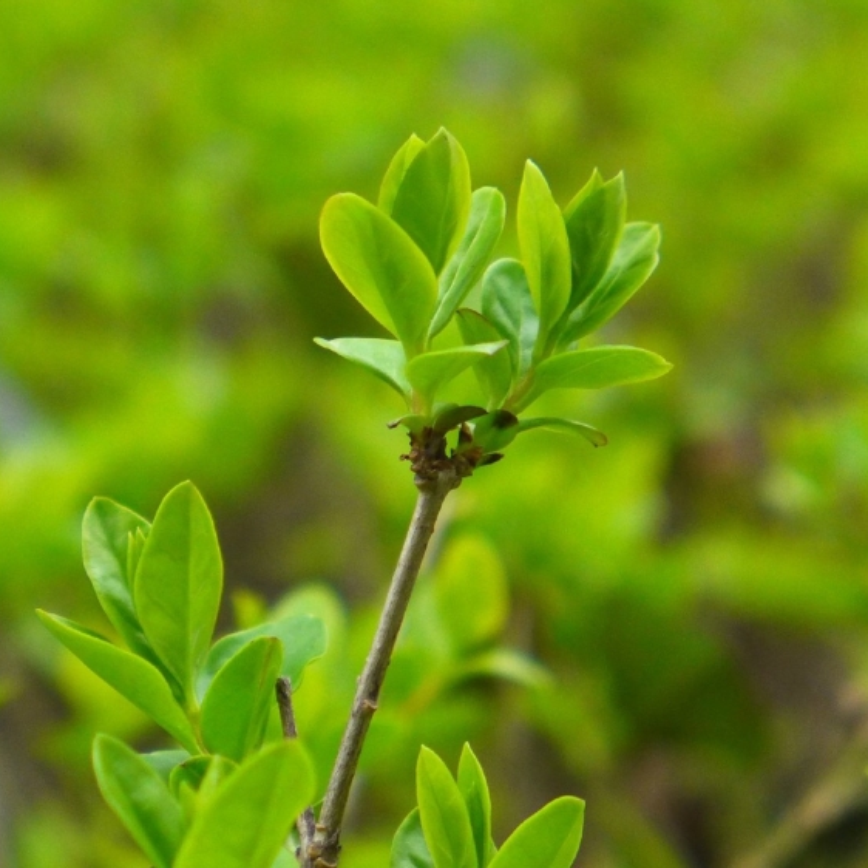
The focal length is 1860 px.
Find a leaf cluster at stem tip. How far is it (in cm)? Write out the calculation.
Pixel: (485, 294)
Endpoints: (322, 226), (667, 368)
Size in the image = √((667 - 322)² + (368 - 226)²) = 373 px
True size ≈ 3.8 cm
Distance = focal length · true size / size in the image = 1860 · 3.8 / 373 = 18.9 cm
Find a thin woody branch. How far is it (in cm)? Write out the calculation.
Pixel: (382, 649)
Endpoints: (317, 865), (440, 436)
Size in the image = √((440 - 317)² + (865 - 436)²) = 446 px
True size ≈ 4.5 cm
Distance = focal length · true size / size in the image = 1860 · 4.5 / 446 = 18.8 cm
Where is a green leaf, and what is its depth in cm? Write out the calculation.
Pixel: (179, 583)
Endpoints: (183, 482), (186, 698)
Size in the image = √((186 - 183)² + (698 - 482)²) = 216 px
True size ≈ 2.3 cm
Distance = focal length · true size / size in the image = 1860 · 2.3 / 216 = 19.8 cm
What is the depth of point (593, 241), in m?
0.190
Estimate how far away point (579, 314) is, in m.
0.193
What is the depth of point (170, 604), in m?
0.198
